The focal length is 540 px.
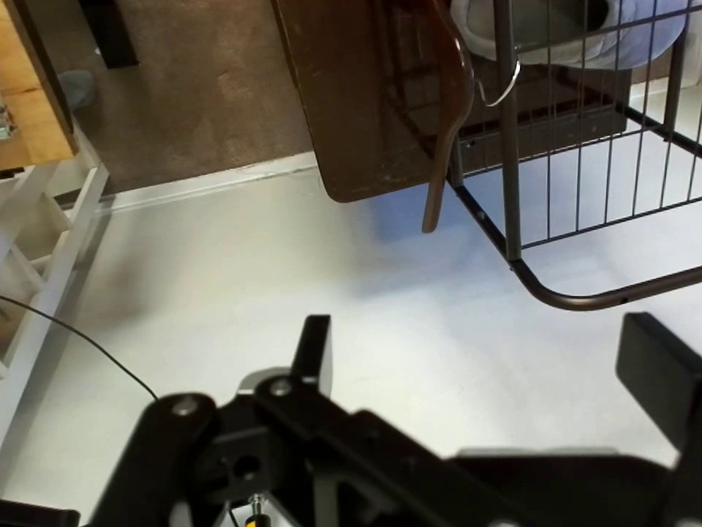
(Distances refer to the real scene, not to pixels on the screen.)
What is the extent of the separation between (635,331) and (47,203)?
49.03 inches

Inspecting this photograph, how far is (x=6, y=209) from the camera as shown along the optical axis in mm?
1008

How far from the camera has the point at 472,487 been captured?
76 millimetres

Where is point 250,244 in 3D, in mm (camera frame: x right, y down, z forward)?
(-233, -45, 1263)

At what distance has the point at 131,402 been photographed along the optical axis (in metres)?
0.906

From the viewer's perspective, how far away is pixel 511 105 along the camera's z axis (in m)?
0.432

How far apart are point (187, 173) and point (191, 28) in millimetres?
389

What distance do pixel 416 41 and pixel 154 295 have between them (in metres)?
0.758

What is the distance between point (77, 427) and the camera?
883 mm

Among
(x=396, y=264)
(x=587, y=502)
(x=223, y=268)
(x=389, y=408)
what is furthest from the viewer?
(x=223, y=268)

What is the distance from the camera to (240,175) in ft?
5.136

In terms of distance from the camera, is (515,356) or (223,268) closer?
(515,356)

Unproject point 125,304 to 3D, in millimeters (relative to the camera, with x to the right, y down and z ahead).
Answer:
(-468, 86, 1141)

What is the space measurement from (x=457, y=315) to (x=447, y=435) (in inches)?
9.87

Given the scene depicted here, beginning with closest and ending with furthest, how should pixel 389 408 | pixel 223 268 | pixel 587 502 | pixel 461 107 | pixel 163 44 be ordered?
pixel 587 502 < pixel 461 107 < pixel 389 408 < pixel 223 268 < pixel 163 44

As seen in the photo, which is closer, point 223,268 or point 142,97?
point 223,268

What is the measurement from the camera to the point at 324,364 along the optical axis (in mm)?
135

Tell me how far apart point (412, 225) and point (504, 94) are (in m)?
0.769

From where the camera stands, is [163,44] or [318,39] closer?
[318,39]

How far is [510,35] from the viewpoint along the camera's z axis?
1.320 feet

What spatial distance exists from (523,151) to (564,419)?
1.311 ft

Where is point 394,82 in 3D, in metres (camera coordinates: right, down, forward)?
(0.061, -0.250, 0.741)

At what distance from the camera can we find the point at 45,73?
0.743 metres
